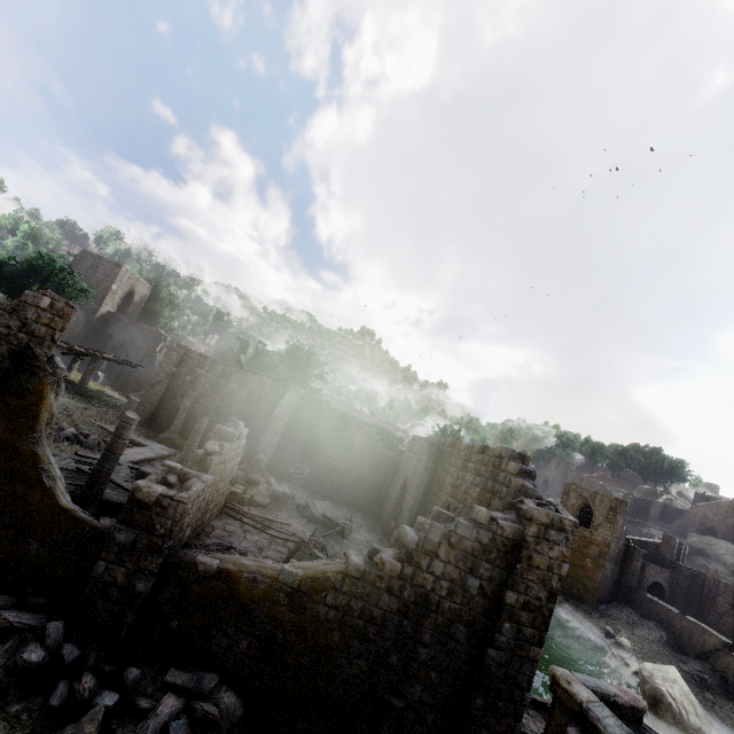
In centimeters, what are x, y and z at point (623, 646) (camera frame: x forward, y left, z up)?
(3117, -2177, -2372)

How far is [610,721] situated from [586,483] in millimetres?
86582

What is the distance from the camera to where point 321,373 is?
58.6 meters

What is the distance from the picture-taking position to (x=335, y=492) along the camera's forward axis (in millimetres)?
28625

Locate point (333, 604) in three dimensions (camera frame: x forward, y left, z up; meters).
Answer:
(9.33, 0.86, -6.05)

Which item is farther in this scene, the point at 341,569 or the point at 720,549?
the point at 720,549

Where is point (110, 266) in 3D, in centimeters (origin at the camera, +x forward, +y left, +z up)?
(3478, 2429, 951)

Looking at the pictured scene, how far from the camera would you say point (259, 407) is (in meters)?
28.9

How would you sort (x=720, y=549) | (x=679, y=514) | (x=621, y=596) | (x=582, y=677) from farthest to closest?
(x=679, y=514)
(x=720, y=549)
(x=621, y=596)
(x=582, y=677)

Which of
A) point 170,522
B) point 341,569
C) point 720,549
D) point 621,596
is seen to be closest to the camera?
point 170,522

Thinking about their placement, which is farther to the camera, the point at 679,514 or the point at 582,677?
the point at 679,514

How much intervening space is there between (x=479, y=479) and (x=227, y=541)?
384 inches

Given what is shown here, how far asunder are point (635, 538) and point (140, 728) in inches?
2184

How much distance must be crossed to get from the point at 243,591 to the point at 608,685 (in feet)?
25.3

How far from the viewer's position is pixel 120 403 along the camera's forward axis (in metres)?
30.0

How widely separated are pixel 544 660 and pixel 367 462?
19655mm

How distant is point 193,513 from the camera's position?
9.82 meters

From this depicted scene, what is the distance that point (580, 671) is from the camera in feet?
91.2

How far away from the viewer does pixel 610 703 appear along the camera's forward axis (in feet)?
19.3

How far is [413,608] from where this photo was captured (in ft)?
31.2

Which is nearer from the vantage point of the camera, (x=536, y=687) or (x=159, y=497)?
(x=159, y=497)

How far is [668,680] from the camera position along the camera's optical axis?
23.7m

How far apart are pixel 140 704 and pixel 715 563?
79.9m
